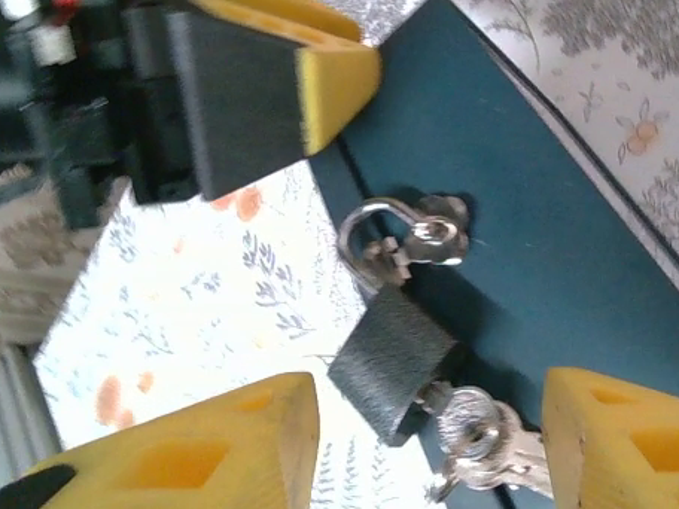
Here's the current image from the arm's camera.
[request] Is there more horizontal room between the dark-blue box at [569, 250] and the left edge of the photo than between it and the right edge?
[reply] yes
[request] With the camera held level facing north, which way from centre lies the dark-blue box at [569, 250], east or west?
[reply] east
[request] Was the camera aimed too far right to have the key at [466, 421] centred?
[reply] no
